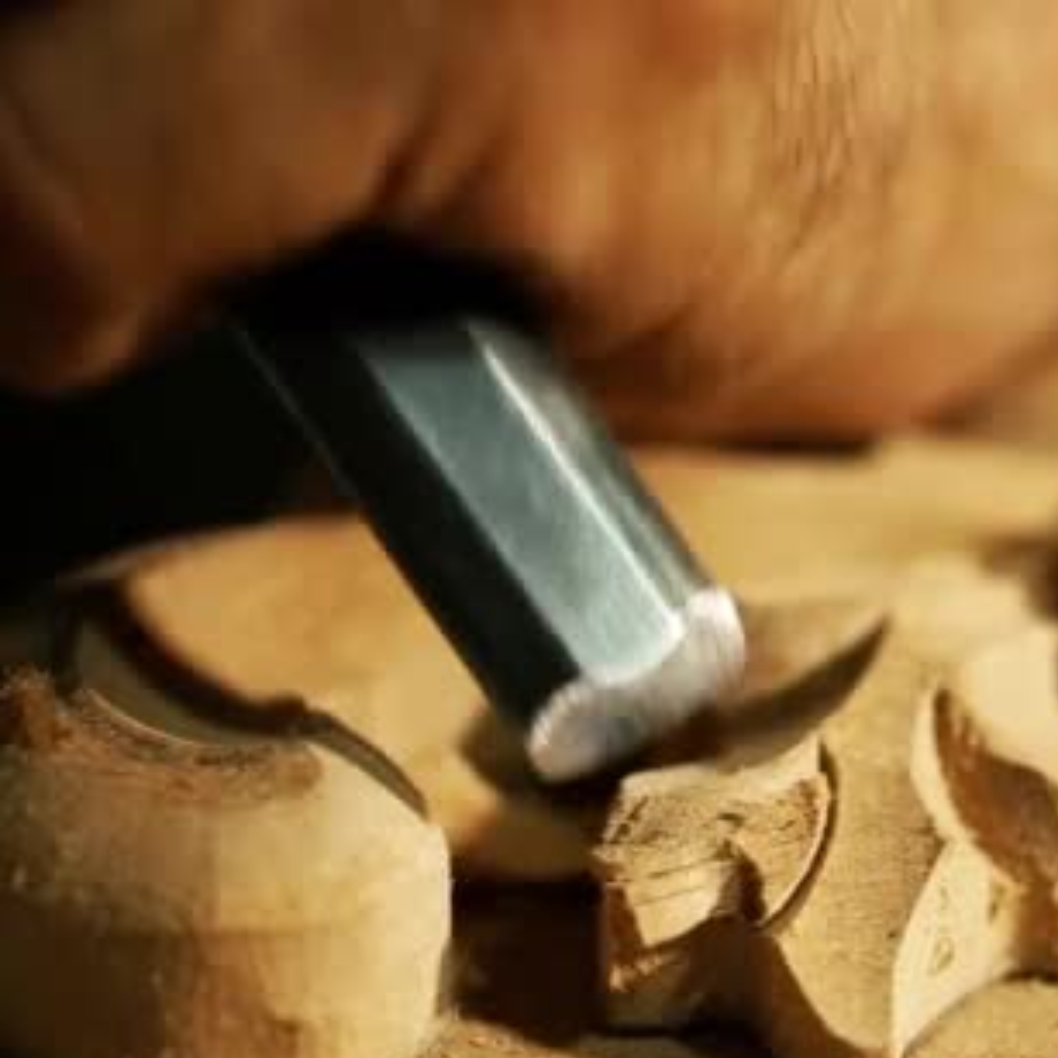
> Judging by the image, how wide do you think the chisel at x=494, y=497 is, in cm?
About 2cm
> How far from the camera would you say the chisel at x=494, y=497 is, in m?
About 0.36m
